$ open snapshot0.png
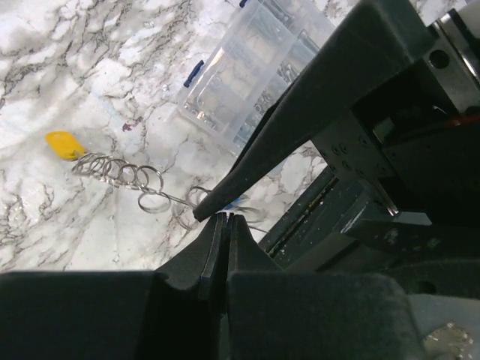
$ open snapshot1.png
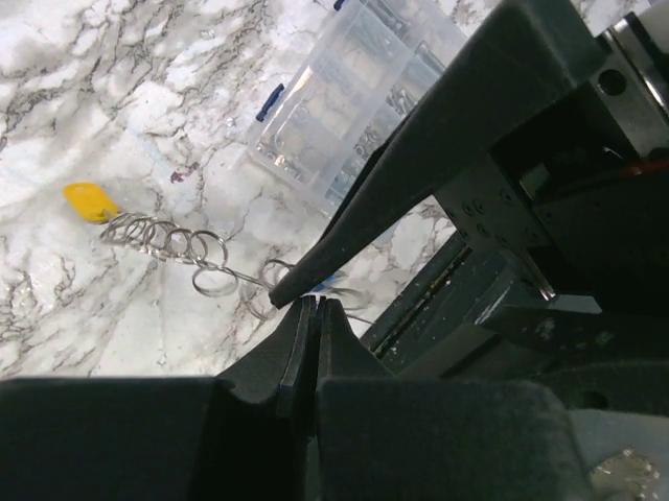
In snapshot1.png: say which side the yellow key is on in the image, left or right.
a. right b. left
b
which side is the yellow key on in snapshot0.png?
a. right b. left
b
